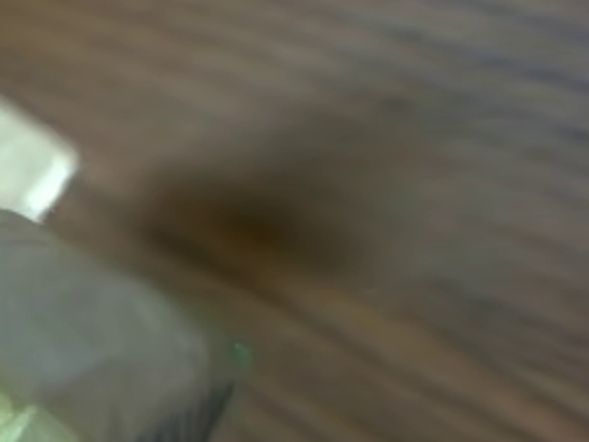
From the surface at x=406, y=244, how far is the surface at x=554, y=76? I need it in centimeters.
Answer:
~4.6 cm
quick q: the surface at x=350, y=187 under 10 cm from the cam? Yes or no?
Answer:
No
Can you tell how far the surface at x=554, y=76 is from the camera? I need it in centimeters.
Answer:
~19.5 cm
